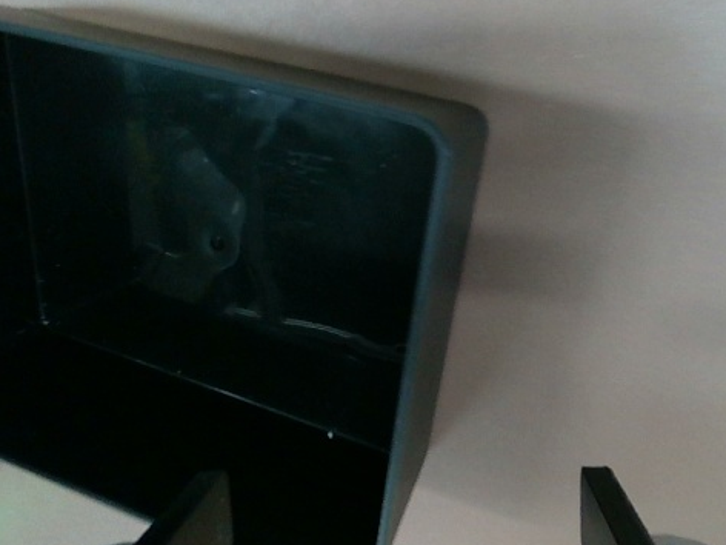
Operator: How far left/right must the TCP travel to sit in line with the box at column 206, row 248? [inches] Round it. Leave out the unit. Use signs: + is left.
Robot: 5
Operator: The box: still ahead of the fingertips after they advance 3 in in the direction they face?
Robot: Yes.
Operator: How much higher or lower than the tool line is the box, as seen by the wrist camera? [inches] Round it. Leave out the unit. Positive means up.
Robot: 2
